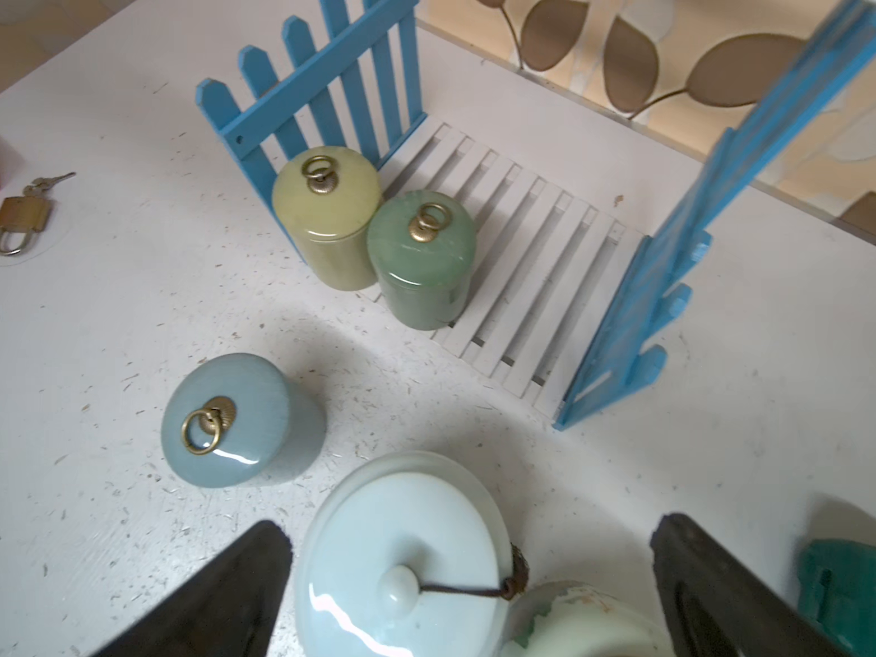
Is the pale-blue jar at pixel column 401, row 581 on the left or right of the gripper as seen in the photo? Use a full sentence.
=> In the photo, the pale-blue jar at pixel column 401, row 581 is found to the left of the gripper.
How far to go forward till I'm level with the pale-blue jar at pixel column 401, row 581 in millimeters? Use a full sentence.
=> The fingertips would draw even with the pale-blue jar at pixel column 401, row 581 after a forward move of 53mm.
